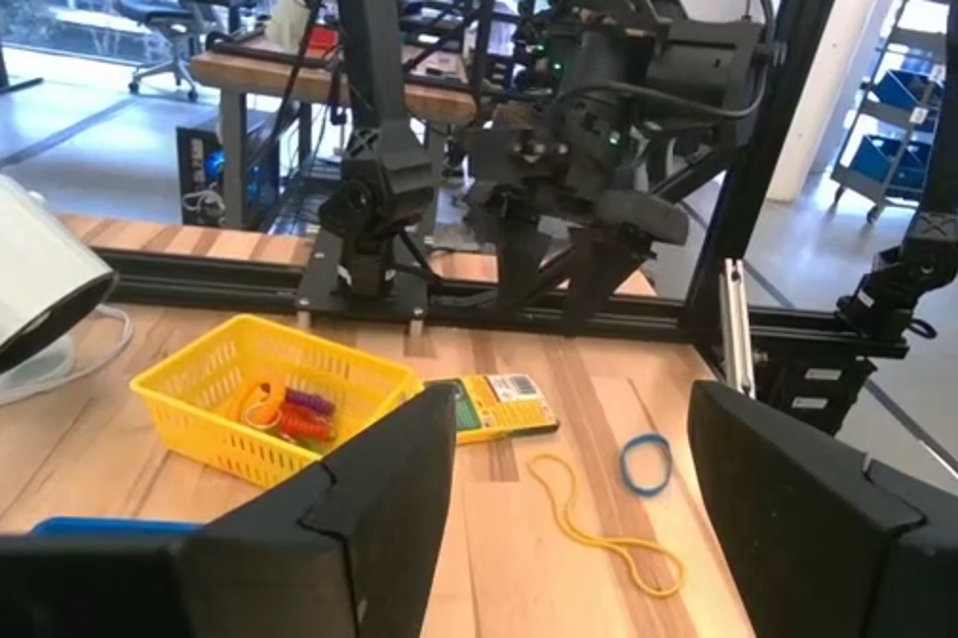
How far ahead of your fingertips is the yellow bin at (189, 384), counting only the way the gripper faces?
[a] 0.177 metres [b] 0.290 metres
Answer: [b]
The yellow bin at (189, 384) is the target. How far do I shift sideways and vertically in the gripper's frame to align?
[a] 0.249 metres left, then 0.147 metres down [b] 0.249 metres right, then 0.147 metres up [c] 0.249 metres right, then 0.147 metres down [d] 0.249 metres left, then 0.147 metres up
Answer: [a]
